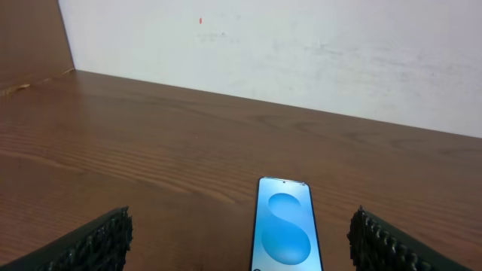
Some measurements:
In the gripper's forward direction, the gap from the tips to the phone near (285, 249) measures 112 mm.
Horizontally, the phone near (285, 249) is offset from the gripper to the right.
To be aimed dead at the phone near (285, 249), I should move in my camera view down.
